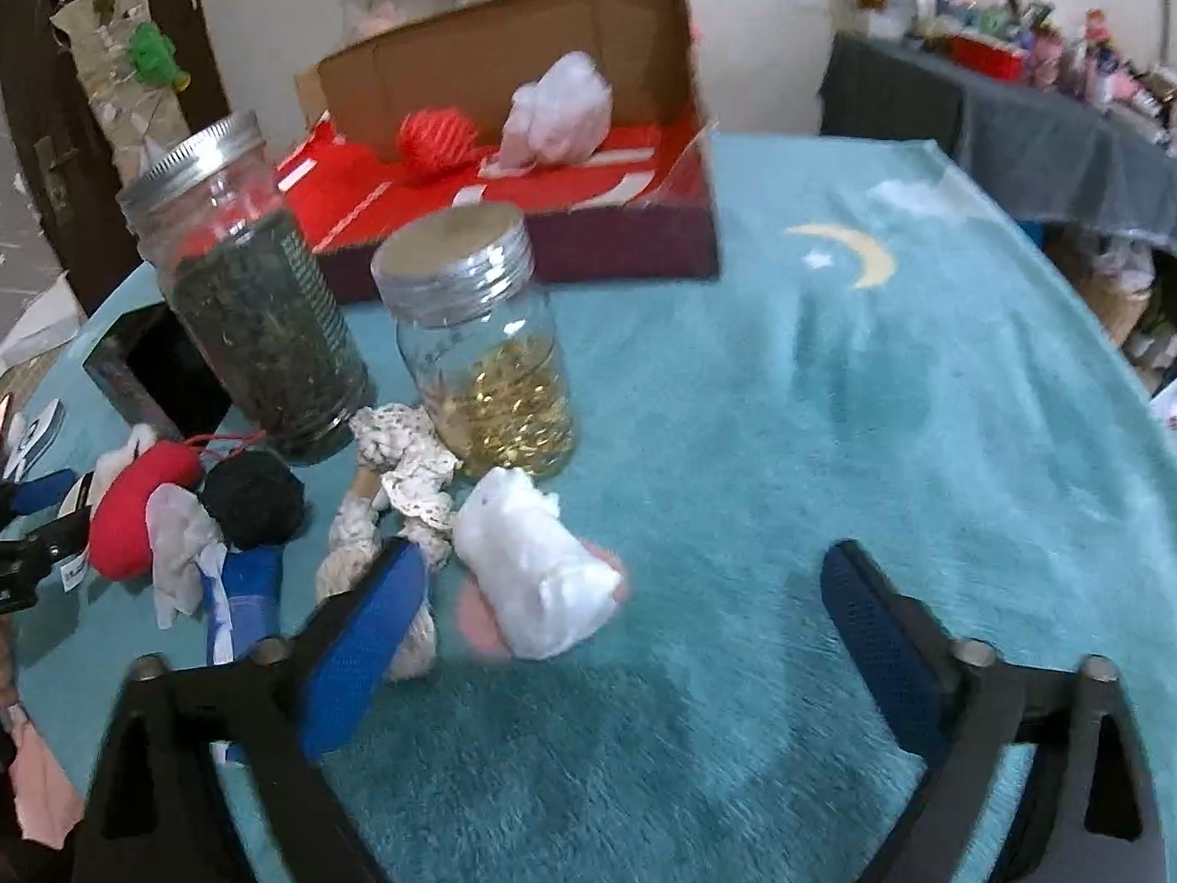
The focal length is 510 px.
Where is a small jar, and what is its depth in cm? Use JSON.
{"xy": [475, 328], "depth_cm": 11.7}
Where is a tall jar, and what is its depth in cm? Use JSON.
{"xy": [219, 235], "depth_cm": 11.2}
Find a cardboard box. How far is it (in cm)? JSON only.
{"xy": [470, 56], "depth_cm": 35.8}
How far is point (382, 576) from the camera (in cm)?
8.8
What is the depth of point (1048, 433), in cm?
13.9
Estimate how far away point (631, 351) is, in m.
0.20
